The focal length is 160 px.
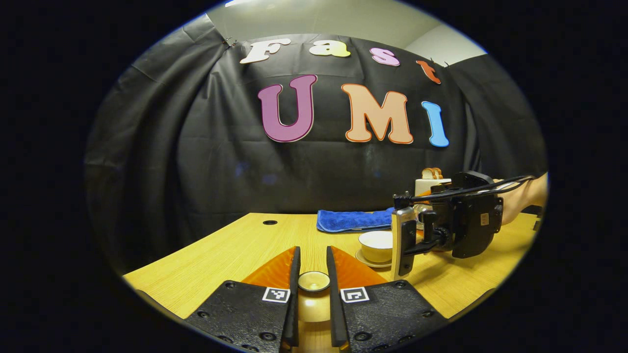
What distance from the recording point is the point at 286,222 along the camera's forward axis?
0.538 metres

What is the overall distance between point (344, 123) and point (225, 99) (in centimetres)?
58.1

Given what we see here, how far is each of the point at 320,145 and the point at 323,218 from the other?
32.5 centimetres

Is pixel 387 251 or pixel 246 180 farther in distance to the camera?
pixel 246 180

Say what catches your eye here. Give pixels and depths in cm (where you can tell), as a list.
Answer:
- teacup lid [314, 281]
- folded blue towel [350, 220]: 42.8 cm
- white toaster [427, 185]: 50.4 cm
- wooden table [235, 249]: 28.8 cm

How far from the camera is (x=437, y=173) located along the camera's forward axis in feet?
1.553

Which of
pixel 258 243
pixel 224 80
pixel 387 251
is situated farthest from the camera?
pixel 224 80

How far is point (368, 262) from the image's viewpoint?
0.231m

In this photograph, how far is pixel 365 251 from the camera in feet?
0.794

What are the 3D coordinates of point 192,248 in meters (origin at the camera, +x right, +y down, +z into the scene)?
(-0.275, 0.176, 0.243)

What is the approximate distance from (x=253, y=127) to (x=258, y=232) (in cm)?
49.2

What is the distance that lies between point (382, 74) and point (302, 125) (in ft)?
1.830

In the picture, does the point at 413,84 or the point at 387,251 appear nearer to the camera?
the point at 387,251

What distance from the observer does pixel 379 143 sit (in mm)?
606

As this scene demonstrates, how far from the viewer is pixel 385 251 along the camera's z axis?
0.701 feet

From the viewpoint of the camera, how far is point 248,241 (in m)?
0.347

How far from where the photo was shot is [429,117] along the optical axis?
0.585m

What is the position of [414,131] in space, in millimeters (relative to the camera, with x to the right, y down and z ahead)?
(473, -261, 595)
